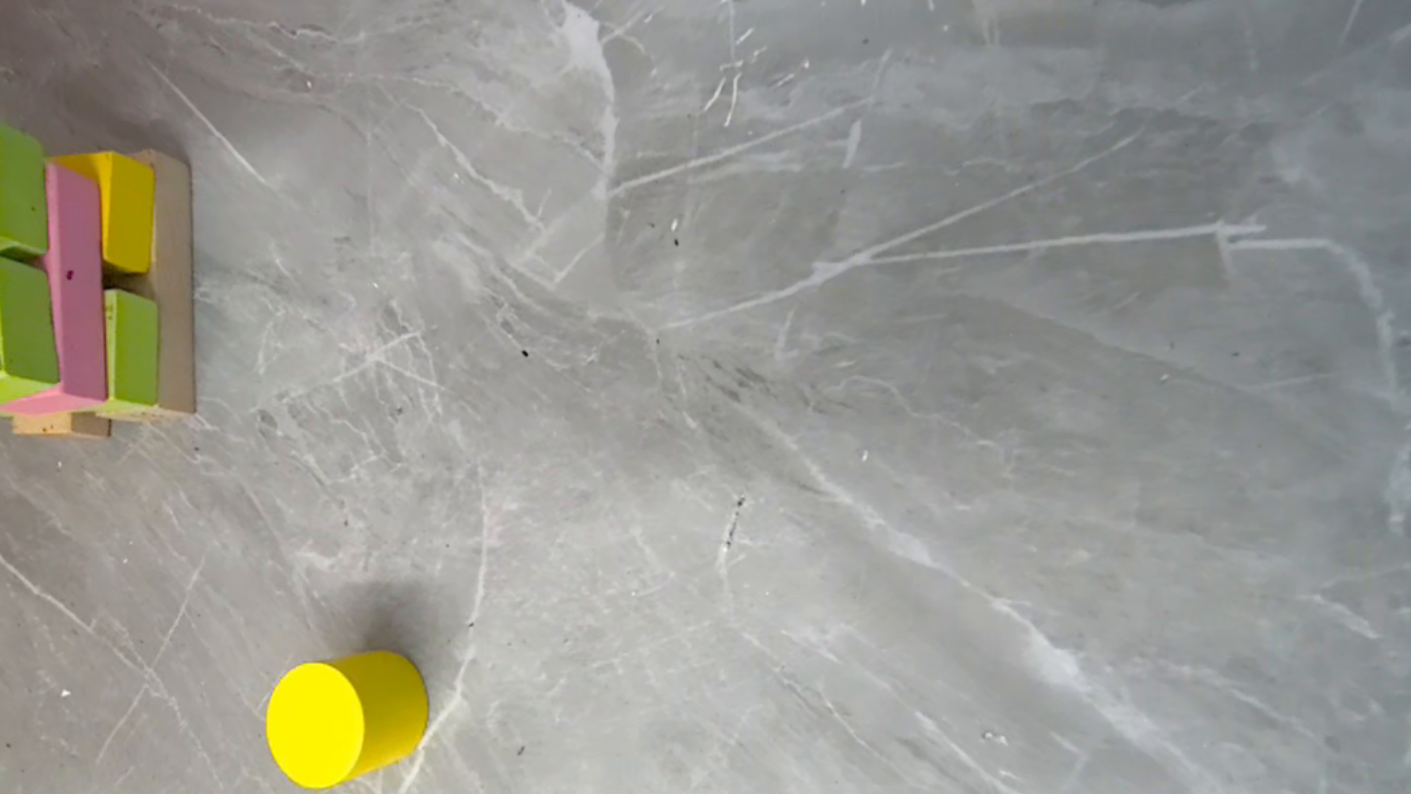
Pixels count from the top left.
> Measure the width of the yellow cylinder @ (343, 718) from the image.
about 2.9 cm
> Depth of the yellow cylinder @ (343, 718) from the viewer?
about 23.0 cm
